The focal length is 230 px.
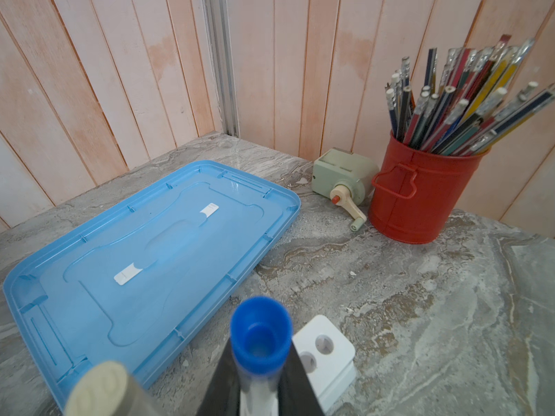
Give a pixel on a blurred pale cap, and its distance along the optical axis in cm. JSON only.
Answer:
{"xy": [101, 389], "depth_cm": 5.7}

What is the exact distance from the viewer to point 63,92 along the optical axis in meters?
0.35

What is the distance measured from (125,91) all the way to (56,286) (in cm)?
33.8

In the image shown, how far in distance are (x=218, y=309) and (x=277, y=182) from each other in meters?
0.24

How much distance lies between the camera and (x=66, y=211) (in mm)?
364

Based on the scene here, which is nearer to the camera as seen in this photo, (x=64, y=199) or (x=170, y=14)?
(x=64, y=199)

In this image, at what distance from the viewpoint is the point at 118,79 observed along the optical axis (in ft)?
1.33

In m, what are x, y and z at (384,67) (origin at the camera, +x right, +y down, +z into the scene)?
(0.173, -0.216, 0.406)

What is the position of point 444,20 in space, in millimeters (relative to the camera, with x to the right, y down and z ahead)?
(225, -238, 346)

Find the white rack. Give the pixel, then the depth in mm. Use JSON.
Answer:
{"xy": [325, 354], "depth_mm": 170}

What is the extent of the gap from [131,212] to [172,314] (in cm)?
19.9

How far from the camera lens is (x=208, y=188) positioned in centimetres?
40.4

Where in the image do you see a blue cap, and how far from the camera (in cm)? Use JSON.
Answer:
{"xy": [261, 333], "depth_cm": 6.7}

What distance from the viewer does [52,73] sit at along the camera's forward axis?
0.33m

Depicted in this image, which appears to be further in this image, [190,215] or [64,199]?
[64,199]

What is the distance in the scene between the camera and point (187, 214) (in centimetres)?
35.2

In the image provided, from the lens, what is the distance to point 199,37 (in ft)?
1.67

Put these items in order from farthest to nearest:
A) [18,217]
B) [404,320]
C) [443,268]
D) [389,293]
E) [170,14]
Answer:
[170,14] → [18,217] → [443,268] → [389,293] → [404,320]

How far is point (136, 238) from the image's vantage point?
0.31m

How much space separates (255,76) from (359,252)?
0.44 meters

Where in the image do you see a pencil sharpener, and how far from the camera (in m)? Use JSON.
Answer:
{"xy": [342, 176], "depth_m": 0.349}
